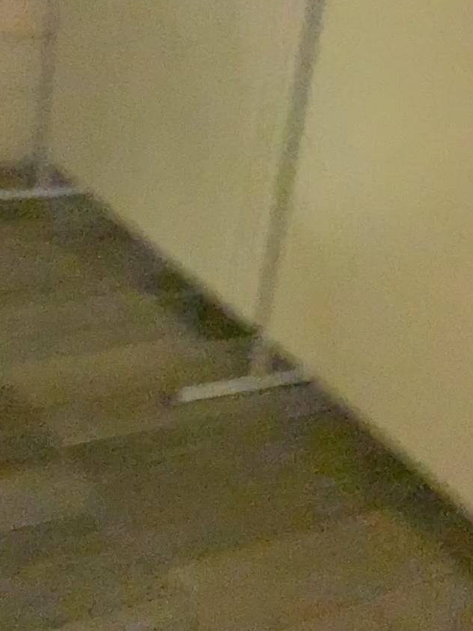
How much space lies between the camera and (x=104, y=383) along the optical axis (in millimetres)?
2629

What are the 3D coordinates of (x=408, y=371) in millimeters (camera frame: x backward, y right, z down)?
(-2240, 320, 103)

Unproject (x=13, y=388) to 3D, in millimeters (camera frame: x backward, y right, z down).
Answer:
(-2547, -469, 153)

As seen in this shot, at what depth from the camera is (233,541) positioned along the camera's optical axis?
2178 millimetres

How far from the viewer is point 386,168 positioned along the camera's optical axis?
223 centimetres

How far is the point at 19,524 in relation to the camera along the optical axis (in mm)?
2125

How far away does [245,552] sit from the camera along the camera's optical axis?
2.15 meters

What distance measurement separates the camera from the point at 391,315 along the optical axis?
227 centimetres

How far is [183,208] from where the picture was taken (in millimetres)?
2916

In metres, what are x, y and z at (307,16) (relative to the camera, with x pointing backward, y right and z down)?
(-2.39, 0.14, -0.61)

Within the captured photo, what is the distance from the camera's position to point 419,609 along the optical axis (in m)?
2.07

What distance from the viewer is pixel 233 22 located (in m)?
2.62
